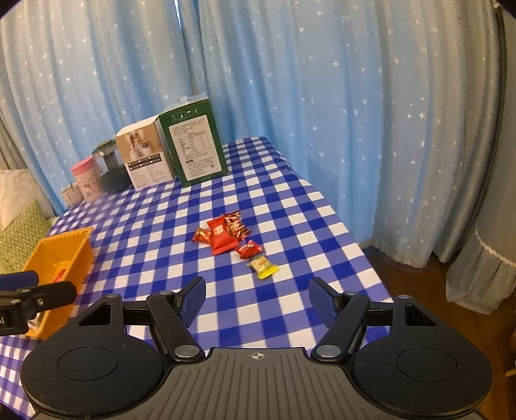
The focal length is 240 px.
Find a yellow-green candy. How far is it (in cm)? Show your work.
Pixel: (263, 266)
Endpoints: (256, 257), (270, 276)
Apparent span = √((270 - 256)² + (276 - 257)²) = 24 px
Real span ≈ 3.6 cm
Distance = focal length × real span / apparent span = 240 × 3.6 / 24 = 36.0 cm
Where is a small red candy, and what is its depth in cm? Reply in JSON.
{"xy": [249, 249], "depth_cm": 37.4}
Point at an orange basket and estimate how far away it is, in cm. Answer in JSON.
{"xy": [69, 246], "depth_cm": 43.7}
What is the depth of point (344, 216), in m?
1.08
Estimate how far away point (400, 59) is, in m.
0.59
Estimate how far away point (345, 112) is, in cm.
77.7
